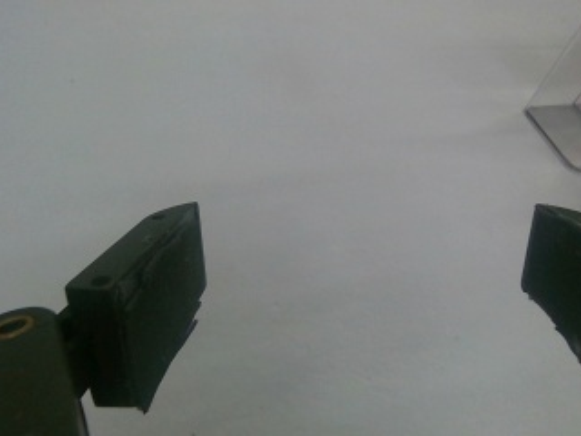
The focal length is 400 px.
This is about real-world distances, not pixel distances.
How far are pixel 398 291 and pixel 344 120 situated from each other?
10.6 cm

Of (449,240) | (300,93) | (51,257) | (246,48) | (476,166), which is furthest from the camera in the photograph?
(246,48)

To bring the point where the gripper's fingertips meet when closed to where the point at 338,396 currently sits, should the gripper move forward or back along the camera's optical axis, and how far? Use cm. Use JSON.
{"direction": "forward", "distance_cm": 2.6}

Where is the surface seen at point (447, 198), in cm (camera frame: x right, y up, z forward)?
(8.0, 1.0, 19.5)

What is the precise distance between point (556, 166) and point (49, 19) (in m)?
0.314

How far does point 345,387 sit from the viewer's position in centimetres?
13.8

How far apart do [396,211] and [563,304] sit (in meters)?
0.108

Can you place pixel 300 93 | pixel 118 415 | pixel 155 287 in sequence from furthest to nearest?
pixel 300 93 → pixel 118 415 → pixel 155 287

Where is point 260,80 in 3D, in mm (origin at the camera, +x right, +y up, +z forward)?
(-17, 81, 235)

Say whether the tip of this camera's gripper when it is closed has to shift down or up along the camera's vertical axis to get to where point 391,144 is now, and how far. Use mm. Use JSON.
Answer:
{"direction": "up", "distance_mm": 43}

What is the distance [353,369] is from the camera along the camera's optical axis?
142 mm

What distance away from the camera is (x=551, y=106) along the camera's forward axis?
24.3 centimetres

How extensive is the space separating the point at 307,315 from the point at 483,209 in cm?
10.8

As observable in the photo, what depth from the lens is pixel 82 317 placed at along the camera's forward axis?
0.066 metres

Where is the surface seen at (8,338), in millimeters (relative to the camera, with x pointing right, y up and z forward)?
(-42, -18, 63)

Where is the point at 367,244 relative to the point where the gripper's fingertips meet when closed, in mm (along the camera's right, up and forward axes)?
(16, -10, 64)

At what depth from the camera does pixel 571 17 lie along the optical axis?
1.108ft

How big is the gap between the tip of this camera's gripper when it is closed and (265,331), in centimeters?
6.2

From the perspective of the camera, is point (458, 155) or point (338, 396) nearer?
point (338, 396)

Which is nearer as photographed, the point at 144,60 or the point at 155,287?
the point at 155,287

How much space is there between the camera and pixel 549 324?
6.21 inches

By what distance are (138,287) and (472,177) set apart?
0.187m

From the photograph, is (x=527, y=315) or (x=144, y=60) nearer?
(x=527, y=315)

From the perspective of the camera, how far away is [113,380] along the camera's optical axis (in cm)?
6.9

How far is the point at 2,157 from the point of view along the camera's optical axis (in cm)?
18.5

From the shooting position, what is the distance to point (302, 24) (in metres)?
0.277

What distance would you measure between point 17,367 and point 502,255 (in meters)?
0.182
